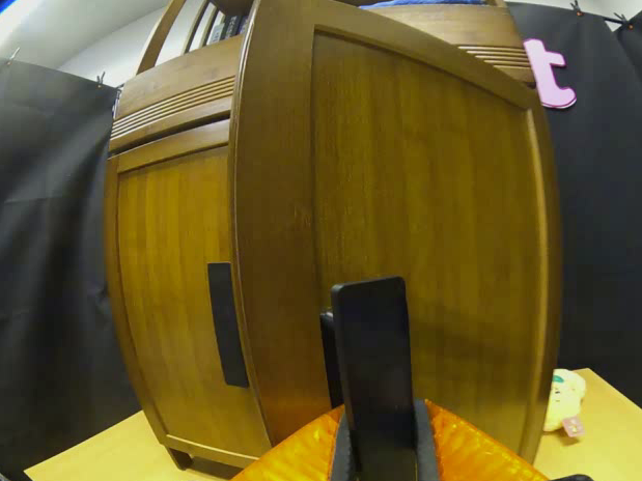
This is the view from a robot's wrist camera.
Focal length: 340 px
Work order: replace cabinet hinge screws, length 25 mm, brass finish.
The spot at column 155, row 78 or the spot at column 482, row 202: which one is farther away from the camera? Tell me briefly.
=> That would be the spot at column 155, row 78.
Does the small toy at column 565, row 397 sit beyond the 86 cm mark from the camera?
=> no
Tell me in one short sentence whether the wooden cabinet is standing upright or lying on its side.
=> The wooden cabinet is standing upright.
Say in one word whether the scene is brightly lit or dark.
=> Bright
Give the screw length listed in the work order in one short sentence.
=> The listed screw length is 25 mm.
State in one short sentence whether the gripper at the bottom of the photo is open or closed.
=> The gripper appears to be closed.
